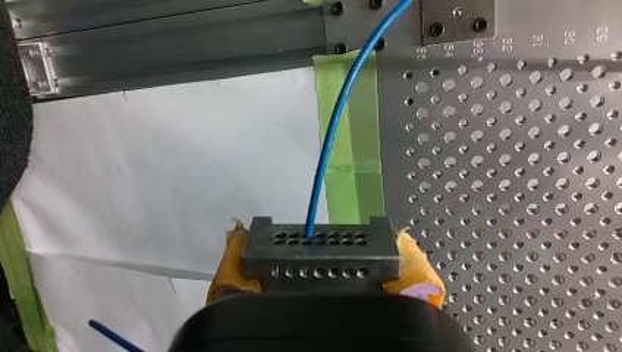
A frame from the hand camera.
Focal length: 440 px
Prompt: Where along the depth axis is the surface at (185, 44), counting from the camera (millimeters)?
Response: 392 mm

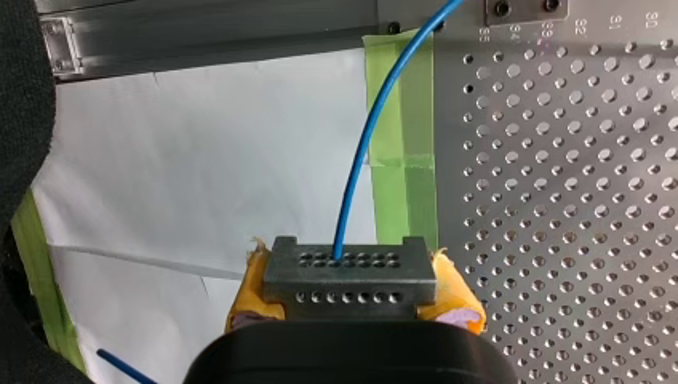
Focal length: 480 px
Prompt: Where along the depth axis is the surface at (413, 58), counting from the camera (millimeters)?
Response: 348 mm

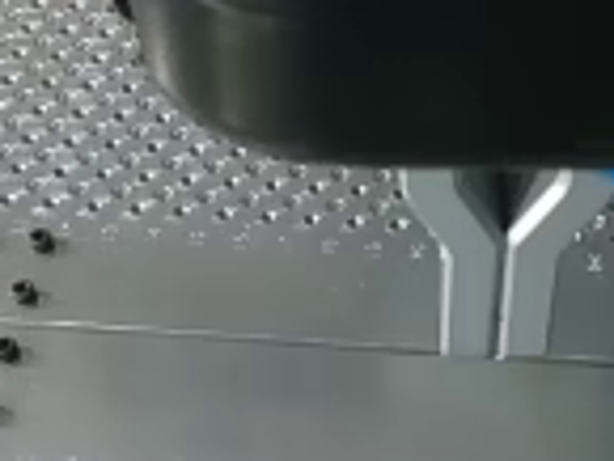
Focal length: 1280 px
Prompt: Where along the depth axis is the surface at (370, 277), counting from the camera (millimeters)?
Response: 566 mm

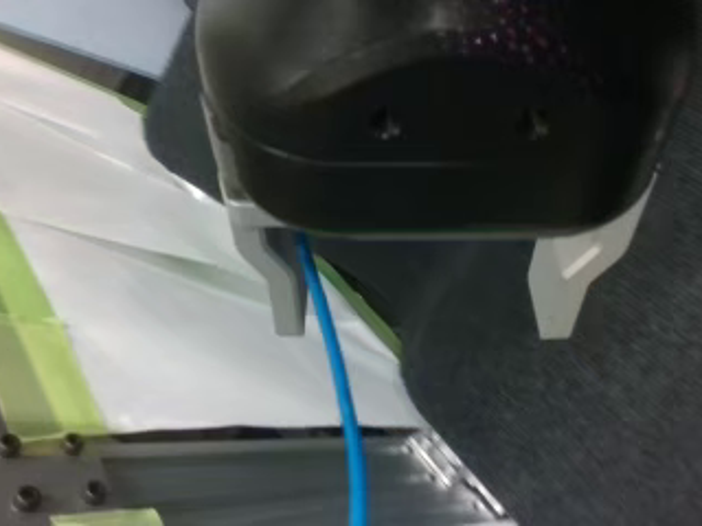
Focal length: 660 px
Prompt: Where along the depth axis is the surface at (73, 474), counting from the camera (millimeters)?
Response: 304 mm

